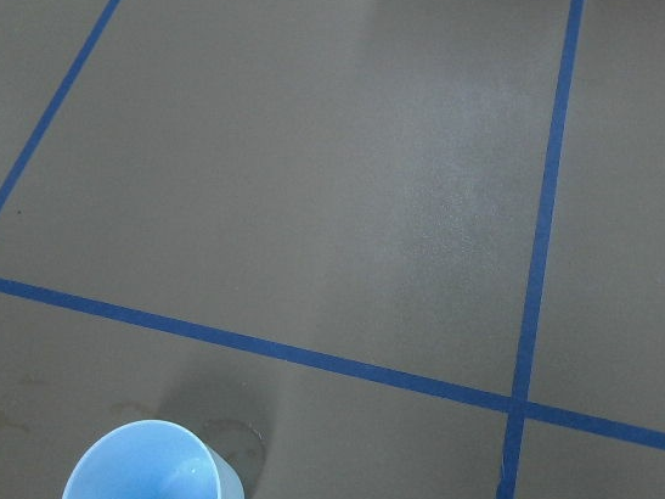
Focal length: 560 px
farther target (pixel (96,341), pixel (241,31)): pixel (241,31)
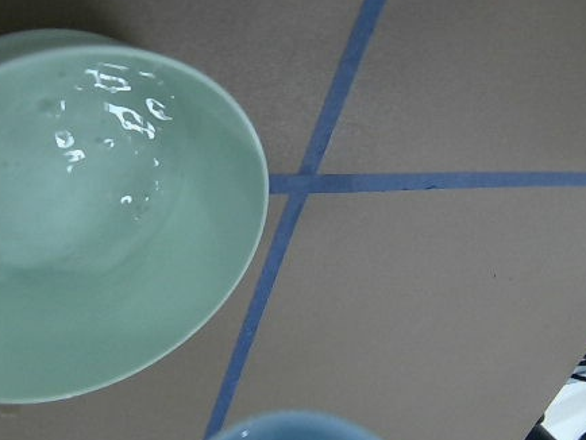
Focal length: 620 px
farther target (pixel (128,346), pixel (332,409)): pixel (332,409)
